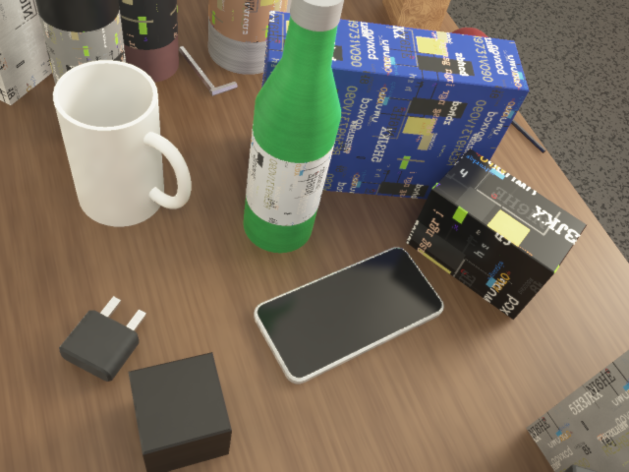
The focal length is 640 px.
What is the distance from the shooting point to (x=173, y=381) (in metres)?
0.404

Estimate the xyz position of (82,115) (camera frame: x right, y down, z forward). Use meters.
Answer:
(-0.180, -0.093, 0.495)

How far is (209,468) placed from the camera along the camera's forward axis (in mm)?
429

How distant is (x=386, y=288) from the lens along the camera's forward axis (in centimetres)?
52.0

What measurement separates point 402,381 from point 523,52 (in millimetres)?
1919

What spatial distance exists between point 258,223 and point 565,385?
277 millimetres

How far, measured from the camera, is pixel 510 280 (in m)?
0.504

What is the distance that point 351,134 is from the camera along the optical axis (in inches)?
20.43

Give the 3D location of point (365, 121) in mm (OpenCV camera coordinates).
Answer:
(40, -91, 507)

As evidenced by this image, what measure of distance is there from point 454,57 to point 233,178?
0.711 ft

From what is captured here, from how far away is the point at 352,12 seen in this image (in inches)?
29.02

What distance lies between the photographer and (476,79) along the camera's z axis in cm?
47.9

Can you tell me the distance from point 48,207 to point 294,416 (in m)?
0.263

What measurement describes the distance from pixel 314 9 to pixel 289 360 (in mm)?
249

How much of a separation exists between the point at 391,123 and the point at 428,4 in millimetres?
267

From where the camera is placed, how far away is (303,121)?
0.414m

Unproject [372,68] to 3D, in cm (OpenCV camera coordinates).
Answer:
(4.3, -12.4, 46.8)

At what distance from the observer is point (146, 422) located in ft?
1.269
